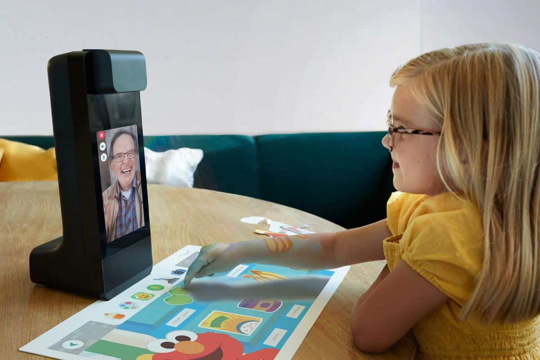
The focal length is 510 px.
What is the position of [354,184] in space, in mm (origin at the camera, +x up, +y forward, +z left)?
(-22, 2680, -445)

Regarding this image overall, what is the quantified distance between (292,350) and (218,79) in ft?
7.25

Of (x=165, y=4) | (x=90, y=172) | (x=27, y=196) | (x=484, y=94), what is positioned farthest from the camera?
(x=165, y=4)

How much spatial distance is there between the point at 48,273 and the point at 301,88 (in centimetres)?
207

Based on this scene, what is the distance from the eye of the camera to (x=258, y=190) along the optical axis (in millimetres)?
2662

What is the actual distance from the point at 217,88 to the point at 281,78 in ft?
1.14

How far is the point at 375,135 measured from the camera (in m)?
2.68

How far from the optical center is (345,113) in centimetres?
280

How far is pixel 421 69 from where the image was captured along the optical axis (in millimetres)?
741

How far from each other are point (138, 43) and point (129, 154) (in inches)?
76.7

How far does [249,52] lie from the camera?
8.89 ft

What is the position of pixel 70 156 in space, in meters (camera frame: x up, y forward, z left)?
(0.04, 0.80, 0.31)

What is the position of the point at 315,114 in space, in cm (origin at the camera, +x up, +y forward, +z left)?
(36, 280, -25)

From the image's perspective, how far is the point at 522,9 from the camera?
2516 millimetres

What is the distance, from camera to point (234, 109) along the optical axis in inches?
110

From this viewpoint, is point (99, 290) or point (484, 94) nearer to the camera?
point (484, 94)

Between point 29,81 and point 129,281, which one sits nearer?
point 129,281

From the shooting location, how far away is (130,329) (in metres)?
0.74

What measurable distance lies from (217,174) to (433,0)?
144 centimetres

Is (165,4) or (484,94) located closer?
(484,94)

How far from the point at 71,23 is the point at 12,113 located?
567 millimetres

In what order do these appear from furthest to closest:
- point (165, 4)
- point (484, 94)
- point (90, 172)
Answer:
point (165, 4) > point (90, 172) > point (484, 94)

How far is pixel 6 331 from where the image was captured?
2.42ft
